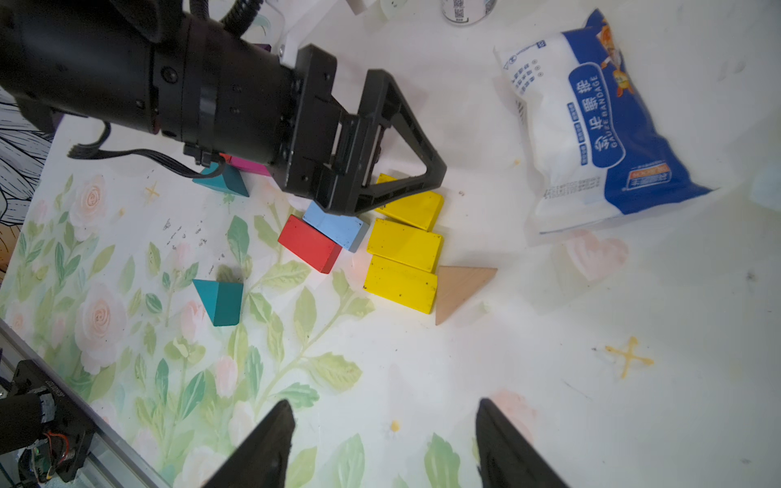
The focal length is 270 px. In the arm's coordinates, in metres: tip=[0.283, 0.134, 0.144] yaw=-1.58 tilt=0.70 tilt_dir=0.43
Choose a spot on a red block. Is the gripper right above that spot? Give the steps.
Red block: at (302, 238)
Going straight down, the gripper lands at: (442, 349)
Error right in the image ≈ -0.129 m
Error up in the image ≈ 0.092 m
Image right, in the arm's axes = (cos(yaw), sin(yaw)) = (cos(-1.58), sin(-1.58)) = (-0.009, -1.000)
Image up, in the arm's axes = (-sin(yaw), cos(yaw)) = (1.000, -0.009)
Move = error right · image right + error up · image up = -0.129 · (-0.009, -1.000) + 0.092 · (1.000, -0.009) = (0.093, 0.128) m
Goal = tip + move = (0.283, 0.134) + (0.093, 0.128) = (0.376, 0.262) m
Length of the move = √(0.093² + 0.128²) = 0.158 m
Lined up (within 0.02 m)? 0.158 ≥ 0.02, so no
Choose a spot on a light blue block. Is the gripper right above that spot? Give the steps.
Light blue block: at (345, 229)
Going straight down, the gripper lands at: (442, 349)
Error right in the image ≈ -0.082 m
Error up in the image ≈ 0.096 m
Image right, in the arm's axes = (cos(yaw), sin(yaw)) = (cos(-1.58), sin(-1.58)) = (-0.009, -1.000)
Image up, in the arm's axes = (-sin(yaw), cos(yaw)) = (1.000, -0.009)
Move = error right · image right + error up · image up = -0.082 · (-0.009, -1.000) + 0.096 · (1.000, -0.009) = (0.097, 0.081) m
Goal = tip + move = (0.283, 0.134) + (0.097, 0.081) = (0.380, 0.215) m
Length of the move = √(0.097² + 0.081²) = 0.126 m
Lined up (within 0.02 m)? 0.126 ≥ 0.02, so no
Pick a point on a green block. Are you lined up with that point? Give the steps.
Green block: at (221, 295)
Going straight down, the gripper lands at: (442, 349)
Error right in the image ≈ -0.213 m
Error up in the image ≈ 0.040 m
Image right, in the arm's axes = (cos(yaw), sin(yaw)) = (cos(-1.58), sin(-1.58)) = (-0.009, -1.000)
Image up, in the arm's axes = (-sin(yaw), cos(yaw)) = (1.000, -0.009)
Move = error right · image right + error up · image up = -0.213 · (-0.009, -1.000) + 0.040 · (1.000, -0.009) = (0.042, 0.213) m
Goal = tip + move = (0.283, 0.134) + (0.042, 0.213) = (0.325, 0.347) m
Length of the move = √(0.042² + 0.213²) = 0.217 m
Lined up (within 0.02 m)? 0.217 ≥ 0.02, so no
